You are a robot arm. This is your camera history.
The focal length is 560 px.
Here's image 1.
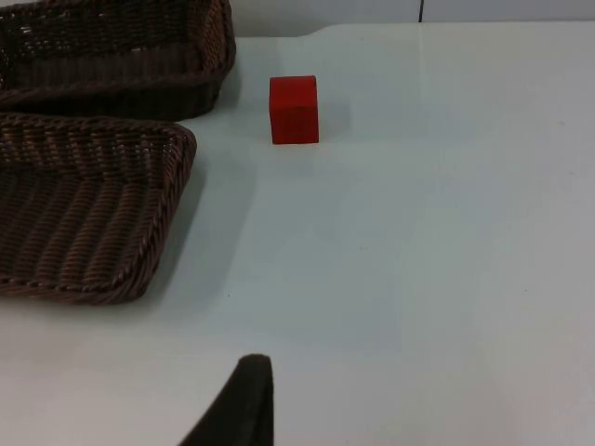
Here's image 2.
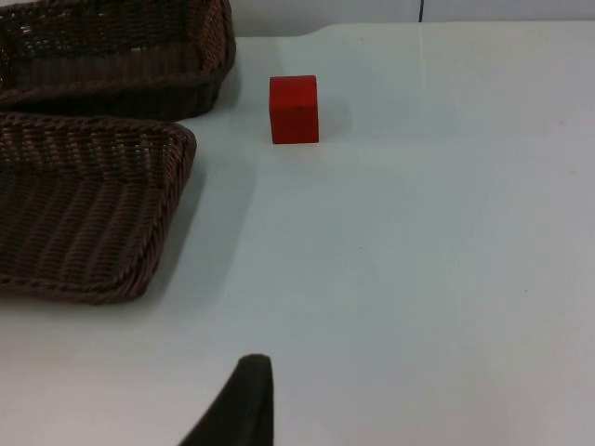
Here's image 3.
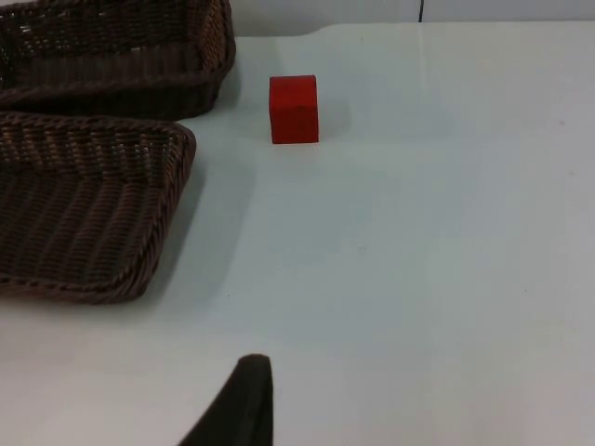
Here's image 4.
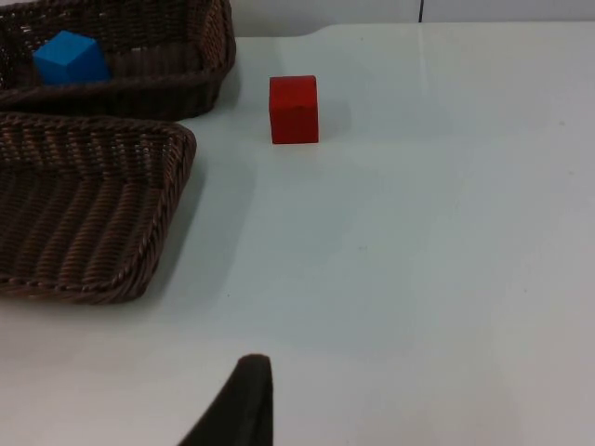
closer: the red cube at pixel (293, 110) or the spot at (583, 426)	spot at (583, 426)
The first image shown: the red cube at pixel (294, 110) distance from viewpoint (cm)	55.7
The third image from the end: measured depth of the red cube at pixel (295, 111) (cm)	55.8
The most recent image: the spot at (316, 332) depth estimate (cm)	44.7
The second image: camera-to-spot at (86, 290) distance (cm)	41.2
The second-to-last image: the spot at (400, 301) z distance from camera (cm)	46.1
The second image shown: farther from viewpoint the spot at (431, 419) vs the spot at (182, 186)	spot at (182, 186)
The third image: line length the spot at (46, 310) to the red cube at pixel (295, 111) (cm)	29.0
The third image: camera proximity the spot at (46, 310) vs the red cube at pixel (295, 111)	spot at (46, 310)
